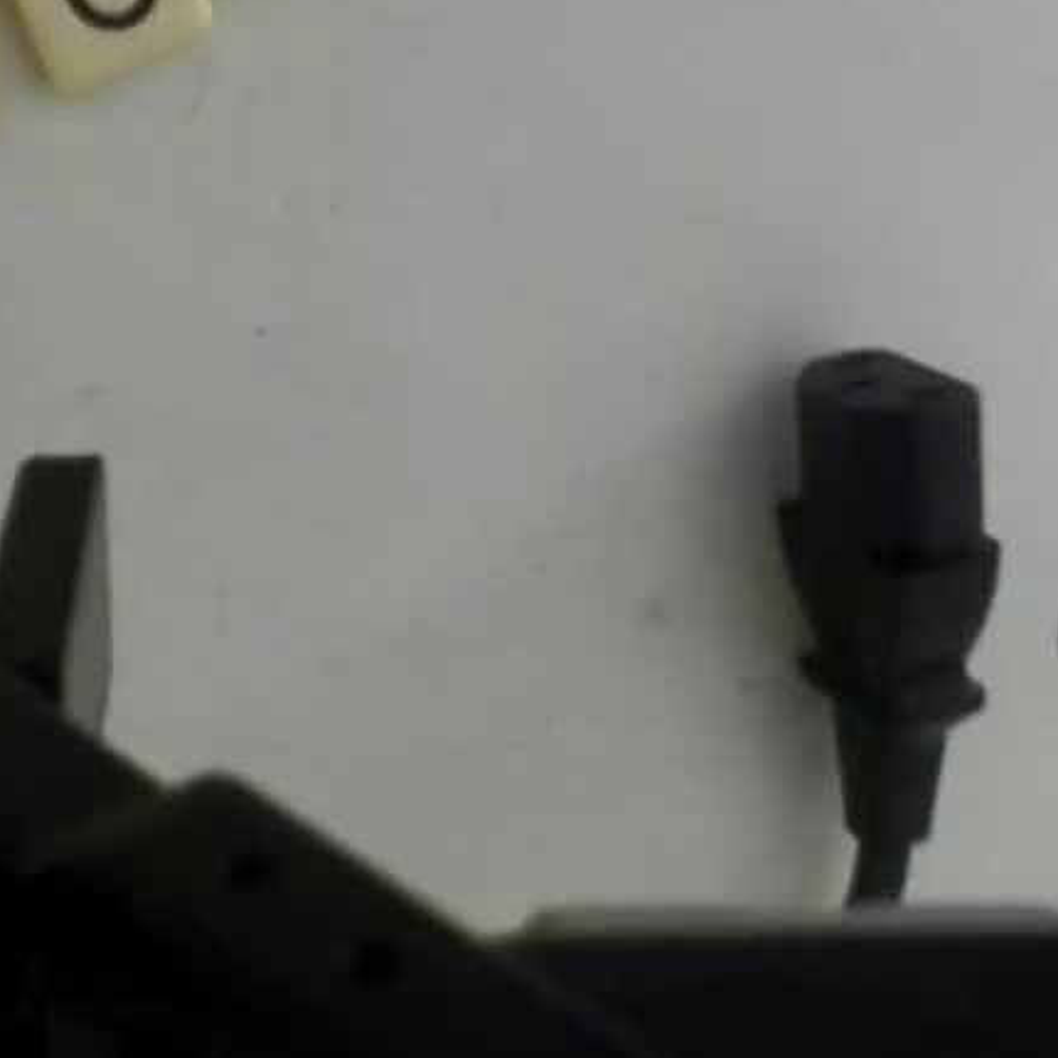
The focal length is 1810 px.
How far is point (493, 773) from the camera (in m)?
0.22
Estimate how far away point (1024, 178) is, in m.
0.24
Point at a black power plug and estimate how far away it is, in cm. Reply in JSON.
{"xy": [879, 525], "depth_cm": 21.1}
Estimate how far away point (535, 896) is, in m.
0.22
